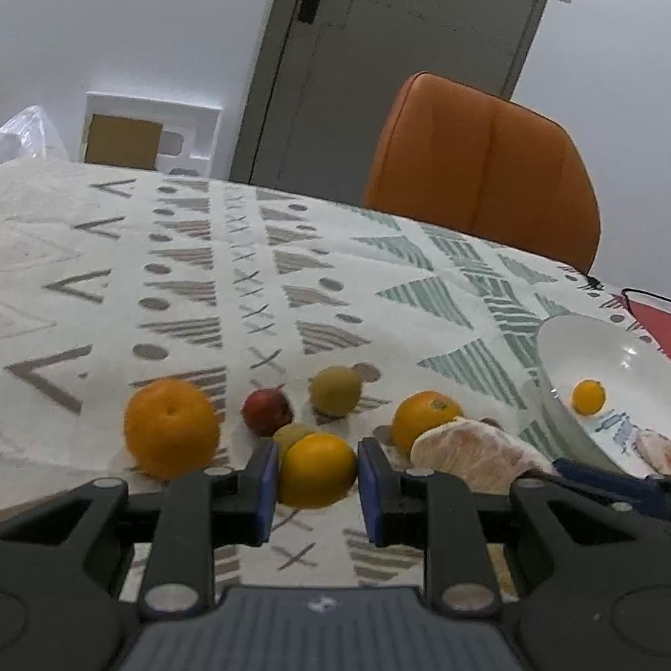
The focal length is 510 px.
Input: If the two were slid sideways, each keeping its distance from the camera, until they overlapped in the picture, which of the yellow-orange fruit at (317, 469) or the red fruit at (266, 411) would be on top?
Output: The yellow-orange fruit.
Input: If the two objects were slid sideways until they lined up along the camera's line of sight, which would be blocked from view, the yellow-orange fruit at (317, 469) or the red fruit at (266, 411)?
Output: The red fruit.
